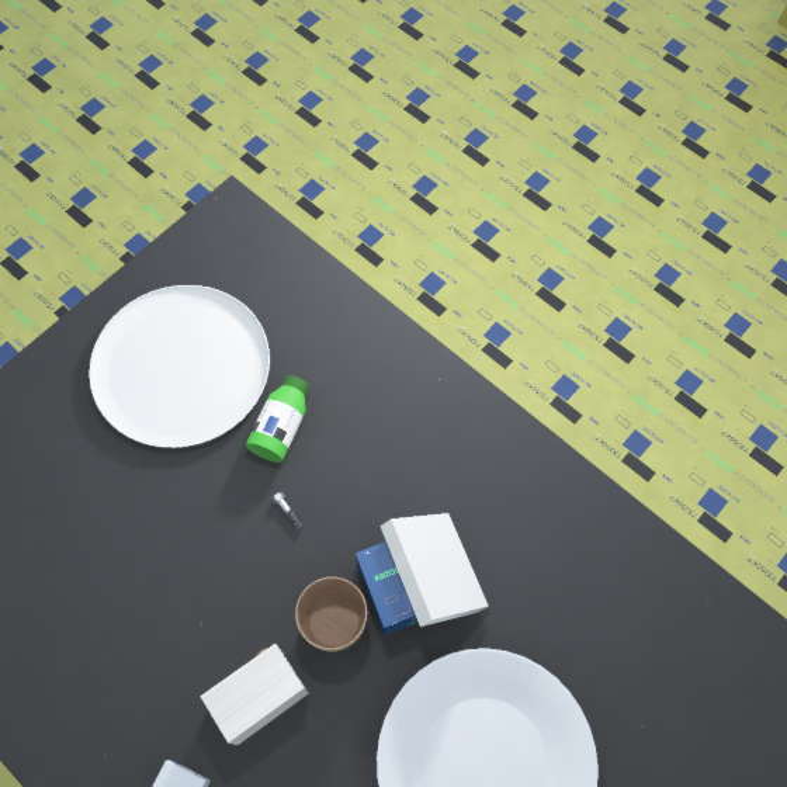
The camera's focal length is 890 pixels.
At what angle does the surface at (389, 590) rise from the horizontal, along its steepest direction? roughly 0 degrees
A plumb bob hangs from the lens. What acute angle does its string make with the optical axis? roughly 23 degrees
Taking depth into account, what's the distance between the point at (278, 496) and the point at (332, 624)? roughly 15.4 cm
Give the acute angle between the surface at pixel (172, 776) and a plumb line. roughly 90 degrees
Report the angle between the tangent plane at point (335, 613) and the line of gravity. roughly 90 degrees
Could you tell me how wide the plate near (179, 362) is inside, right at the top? roughly 21.2 cm
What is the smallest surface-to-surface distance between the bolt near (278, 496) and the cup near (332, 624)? roughly 7.7 cm
